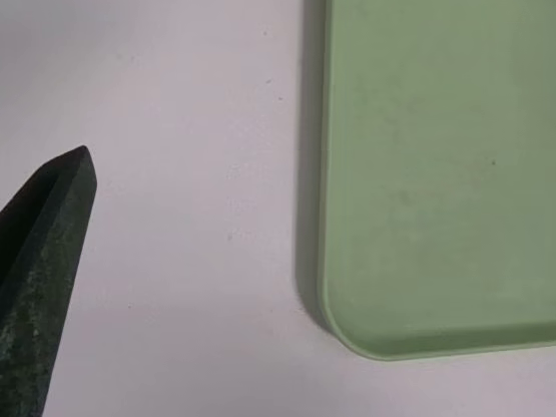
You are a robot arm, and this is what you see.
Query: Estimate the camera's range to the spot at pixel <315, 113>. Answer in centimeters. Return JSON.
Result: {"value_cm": 27.2}
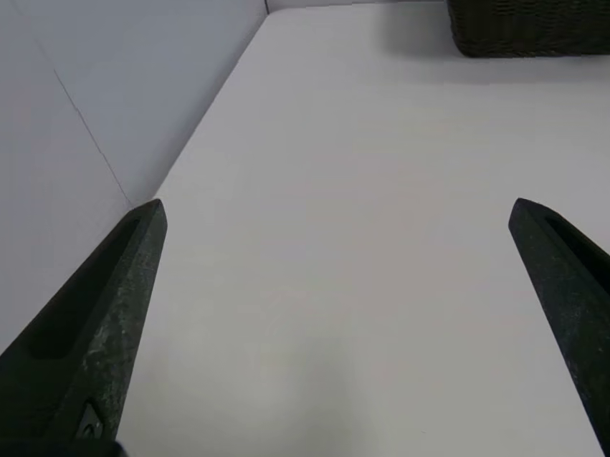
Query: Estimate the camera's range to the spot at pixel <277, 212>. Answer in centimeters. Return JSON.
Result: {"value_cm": 36.3}
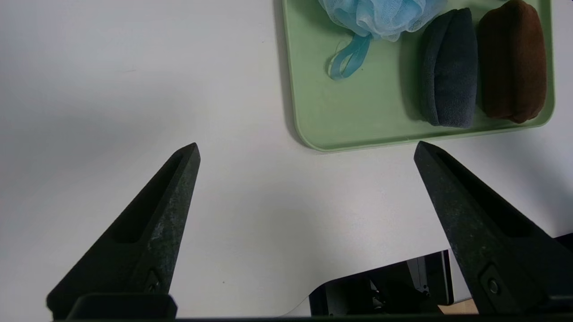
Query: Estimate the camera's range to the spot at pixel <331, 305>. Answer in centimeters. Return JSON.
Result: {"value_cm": 44.4}
